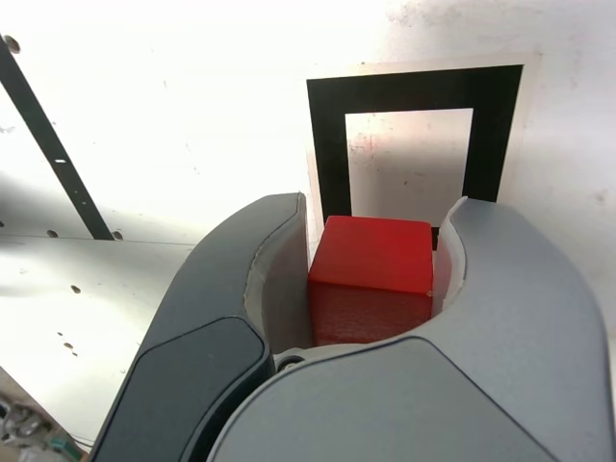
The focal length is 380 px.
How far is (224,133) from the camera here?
214 mm

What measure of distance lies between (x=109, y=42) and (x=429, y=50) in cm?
16.3

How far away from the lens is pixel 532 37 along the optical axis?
0.508 feet

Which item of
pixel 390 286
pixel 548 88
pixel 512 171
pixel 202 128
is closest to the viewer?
pixel 390 286

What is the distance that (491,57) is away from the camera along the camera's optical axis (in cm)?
16.2

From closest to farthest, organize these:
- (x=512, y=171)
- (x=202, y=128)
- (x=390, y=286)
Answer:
(x=390, y=286) → (x=512, y=171) → (x=202, y=128)

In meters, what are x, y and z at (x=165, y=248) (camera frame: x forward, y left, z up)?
(0.286, 0.107, -0.013)

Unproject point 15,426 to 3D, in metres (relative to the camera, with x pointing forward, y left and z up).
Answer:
(2.770, 2.145, -1.450)

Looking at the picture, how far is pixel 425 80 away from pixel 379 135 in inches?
1.34

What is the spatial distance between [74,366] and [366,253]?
18.57 inches

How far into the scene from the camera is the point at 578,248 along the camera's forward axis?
20.8 cm

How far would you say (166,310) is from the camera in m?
0.079

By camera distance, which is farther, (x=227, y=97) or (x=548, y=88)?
(x=227, y=97)

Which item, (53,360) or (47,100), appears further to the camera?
(53,360)

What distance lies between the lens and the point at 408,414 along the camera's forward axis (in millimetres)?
52

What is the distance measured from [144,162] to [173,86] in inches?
2.31

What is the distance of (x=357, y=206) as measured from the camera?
0.224 m

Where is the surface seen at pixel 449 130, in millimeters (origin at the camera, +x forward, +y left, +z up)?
(185, -72, 50)

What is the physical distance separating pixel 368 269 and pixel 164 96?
16.0 centimetres

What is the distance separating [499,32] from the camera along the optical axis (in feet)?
0.513

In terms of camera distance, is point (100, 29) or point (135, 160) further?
point (135, 160)

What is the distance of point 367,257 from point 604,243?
16.4 cm

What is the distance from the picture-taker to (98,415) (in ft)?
1.762
